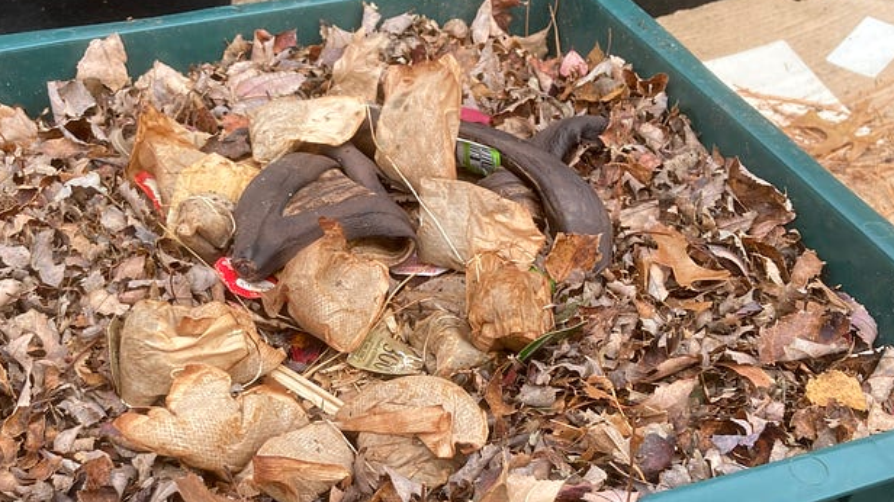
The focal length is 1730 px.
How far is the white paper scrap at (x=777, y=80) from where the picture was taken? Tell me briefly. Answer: About 1345mm from the camera.
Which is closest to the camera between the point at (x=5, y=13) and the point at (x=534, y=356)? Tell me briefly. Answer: The point at (x=534, y=356), I think.
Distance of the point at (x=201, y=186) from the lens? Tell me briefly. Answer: Around 862mm.
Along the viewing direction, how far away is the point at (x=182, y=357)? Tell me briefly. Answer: Around 779mm.
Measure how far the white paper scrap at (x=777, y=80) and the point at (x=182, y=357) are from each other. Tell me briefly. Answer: 732mm or so.
